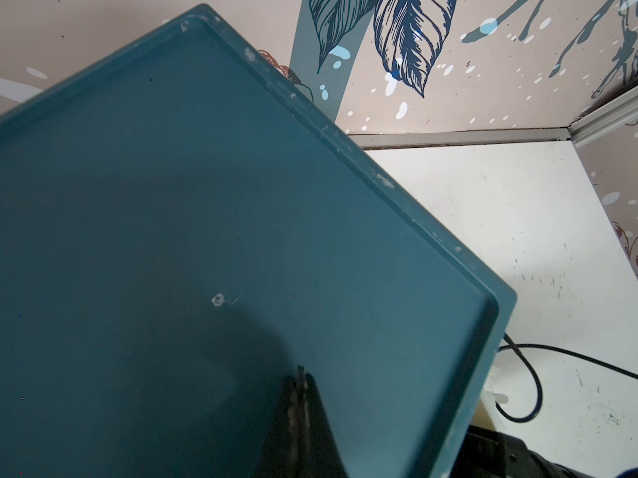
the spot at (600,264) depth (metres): 0.51
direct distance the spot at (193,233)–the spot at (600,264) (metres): 0.68
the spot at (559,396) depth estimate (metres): 0.41
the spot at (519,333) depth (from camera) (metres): 0.42
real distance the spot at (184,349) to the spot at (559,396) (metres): 0.53
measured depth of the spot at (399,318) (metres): 0.12
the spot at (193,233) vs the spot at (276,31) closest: spot at (193,233)
